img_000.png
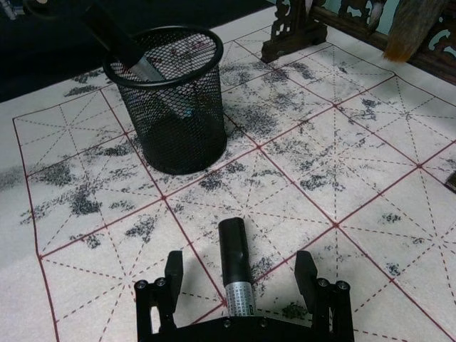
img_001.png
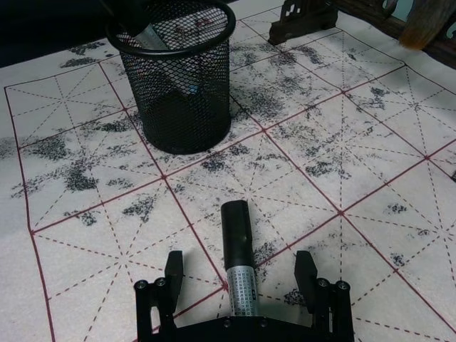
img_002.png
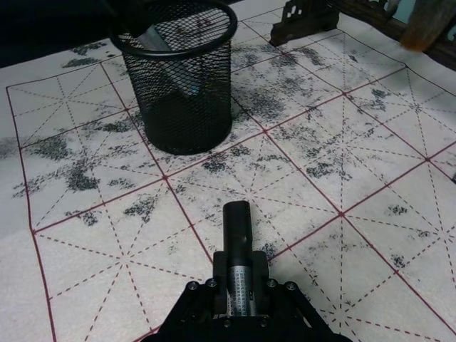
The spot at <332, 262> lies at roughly 0.19 m from the camera.
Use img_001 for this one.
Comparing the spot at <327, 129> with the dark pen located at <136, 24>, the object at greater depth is the spot at <327, 129>.
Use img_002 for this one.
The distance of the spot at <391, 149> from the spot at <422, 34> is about 0.09 m.
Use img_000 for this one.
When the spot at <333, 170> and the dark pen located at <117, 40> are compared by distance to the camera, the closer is the dark pen located at <117, 40>.
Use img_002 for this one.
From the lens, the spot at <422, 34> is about 0.22 m away.
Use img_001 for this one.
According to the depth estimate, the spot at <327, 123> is 0.26 m from the camera.
